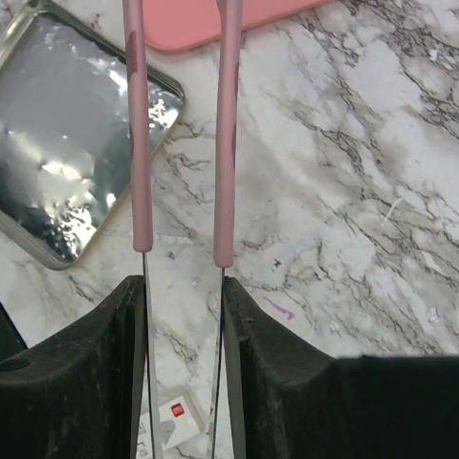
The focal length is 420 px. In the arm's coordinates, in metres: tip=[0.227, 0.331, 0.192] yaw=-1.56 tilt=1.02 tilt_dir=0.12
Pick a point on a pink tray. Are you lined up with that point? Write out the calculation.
Pink tray: at (181, 21)
Where the gripper would land, going straight down: (236, 286)
Error right in the picture ≈ -0.041 m
Error up in the picture ≈ 0.220 m
Picture right, in the arm's axes = (cos(yaw), sin(yaw)) = (cos(-1.56), sin(-1.56)) = (0.011, -1.000)
Picture up, in the arm's axes = (-sin(yaw), cos(yaw)) = (1.000, 0.011)
Move = error right · picture right + error up · picture up = -0.041 · (0.011, -1.000) + 0.220 · (1.000, 0.011) = (0.220, 0.043) m
New position = tip + move = (0.227, 0.331) + (0.220, 0.043) = (0.447, 0.374) m
Length of the move = √(0.220² + 0.043²) = 0.224 m
Lined up (within 0.02 m)? 0.224 ≥ 0.02, so no
